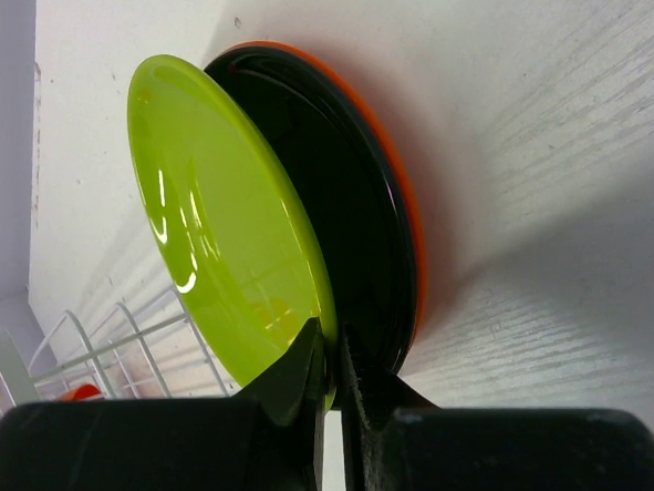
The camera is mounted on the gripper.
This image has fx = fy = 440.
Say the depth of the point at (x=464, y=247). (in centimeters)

14.5 centimeters from the camera.

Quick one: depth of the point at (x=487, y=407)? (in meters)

Maybe 0.157 meters.

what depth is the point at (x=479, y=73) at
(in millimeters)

125 millimeters from the camera.

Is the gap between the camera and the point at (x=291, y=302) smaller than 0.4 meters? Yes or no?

Yes.

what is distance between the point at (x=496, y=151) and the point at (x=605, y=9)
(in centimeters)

~4.1 centimeters

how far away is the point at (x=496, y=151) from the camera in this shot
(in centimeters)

It's roughly 12.8 centimeters from the lens.

